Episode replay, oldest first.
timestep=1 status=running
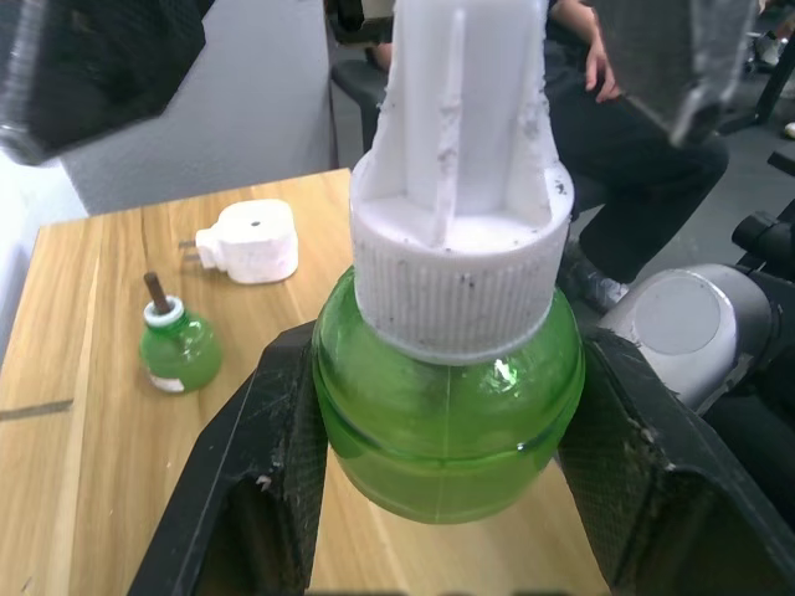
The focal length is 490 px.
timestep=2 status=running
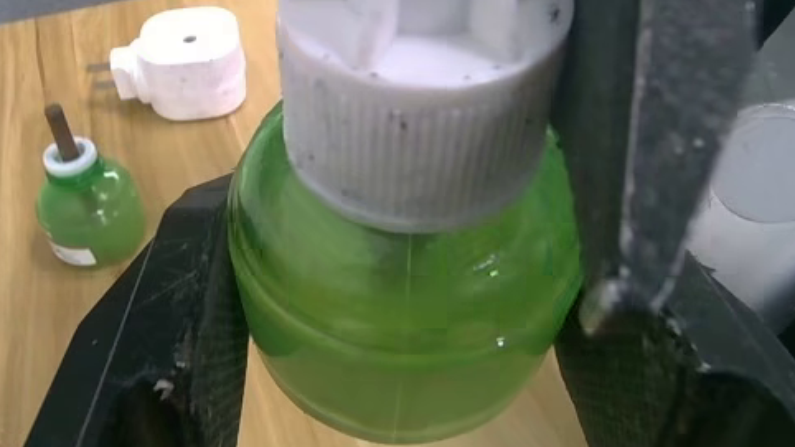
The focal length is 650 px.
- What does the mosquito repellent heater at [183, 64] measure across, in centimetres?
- The mosquito repellent heater at [183, 64] is approximately 7.4 cm in width.
